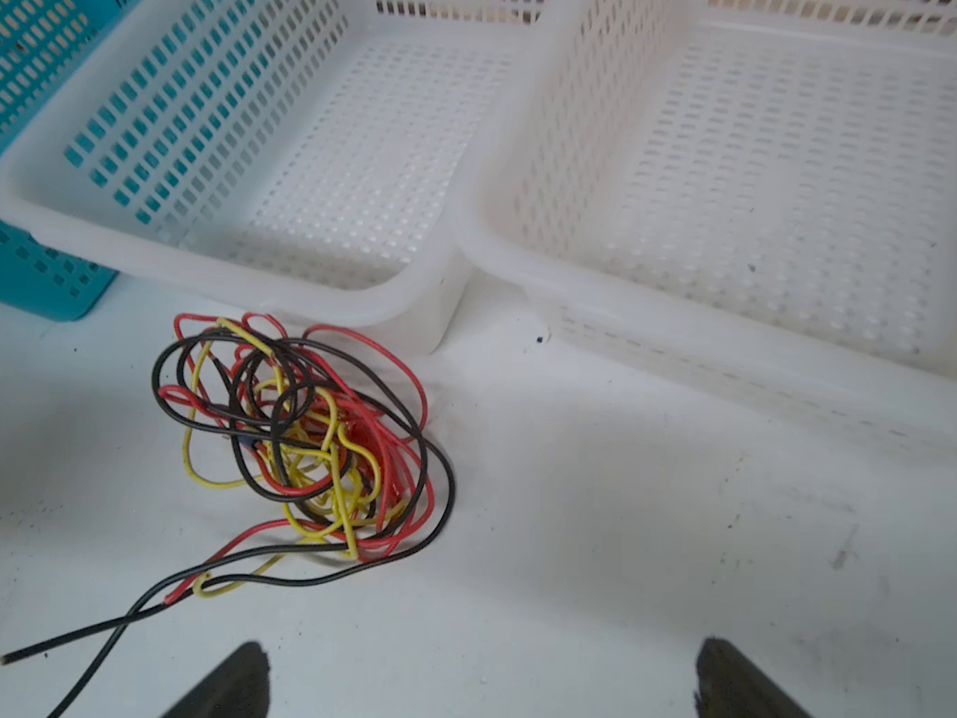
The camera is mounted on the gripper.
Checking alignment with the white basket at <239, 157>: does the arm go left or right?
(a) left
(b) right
a
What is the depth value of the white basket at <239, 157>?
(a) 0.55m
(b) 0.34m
b
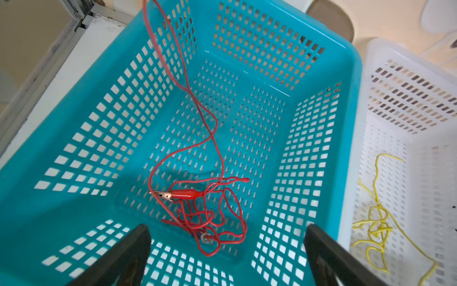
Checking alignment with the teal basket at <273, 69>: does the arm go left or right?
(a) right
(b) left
a
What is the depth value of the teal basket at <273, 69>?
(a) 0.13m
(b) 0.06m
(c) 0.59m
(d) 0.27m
d
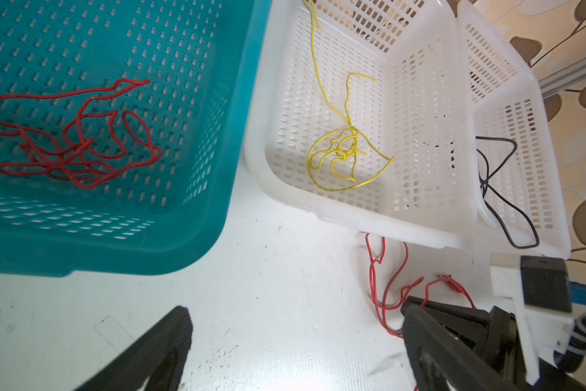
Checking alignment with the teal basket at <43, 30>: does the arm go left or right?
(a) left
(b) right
a
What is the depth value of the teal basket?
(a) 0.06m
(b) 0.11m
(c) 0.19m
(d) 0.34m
c
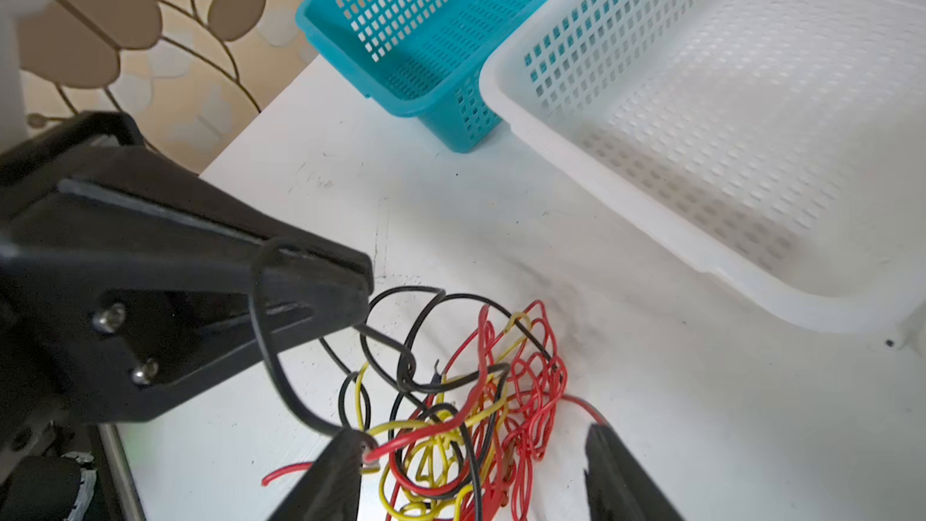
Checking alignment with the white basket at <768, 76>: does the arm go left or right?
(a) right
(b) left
a
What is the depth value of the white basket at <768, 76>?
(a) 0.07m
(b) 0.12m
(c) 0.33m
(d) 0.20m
c
